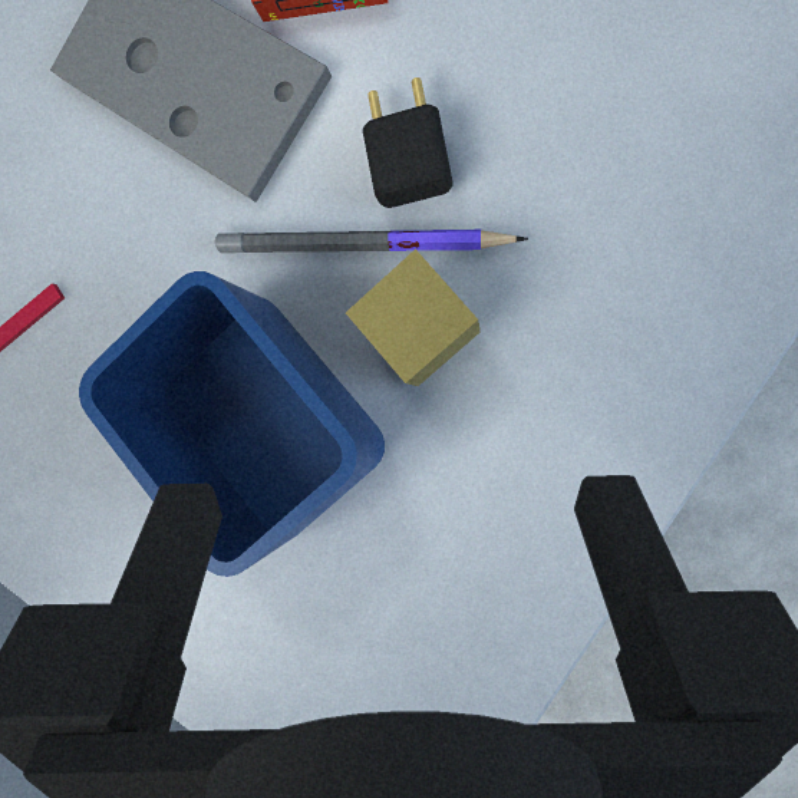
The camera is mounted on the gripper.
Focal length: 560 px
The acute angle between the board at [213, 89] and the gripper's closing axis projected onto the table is 35 degrees.
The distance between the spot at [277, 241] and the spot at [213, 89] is 7.7 centimetres.
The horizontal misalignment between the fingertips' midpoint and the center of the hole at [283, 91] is 17.3 centimetres.
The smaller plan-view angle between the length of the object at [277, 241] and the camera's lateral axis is 2 degrees.
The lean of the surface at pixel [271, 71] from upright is 90 degrees.
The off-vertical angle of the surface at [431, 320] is 90 degrees.
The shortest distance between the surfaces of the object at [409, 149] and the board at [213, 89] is 2.5 centimetres.
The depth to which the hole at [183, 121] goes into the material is 0.4 centimetres.
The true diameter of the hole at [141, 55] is 1.6 centimetres.
